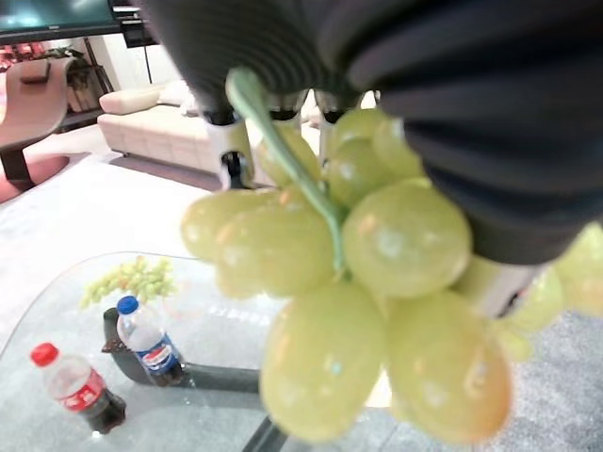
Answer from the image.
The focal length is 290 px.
farther from lens, the spot at column 49, row 414 or the spot at column 487, row 167 - the spot at column 49, row 414
depth at the spot at column 317, row 191 - 83 millimeters
larger camera distance the spot at column 215, row 247 or the spot at column 468, row 355 - the spot at column 215, row 247
Euclidean the spot at column 485, row 392–the spot at column 49, row 414 - 769 millimeters
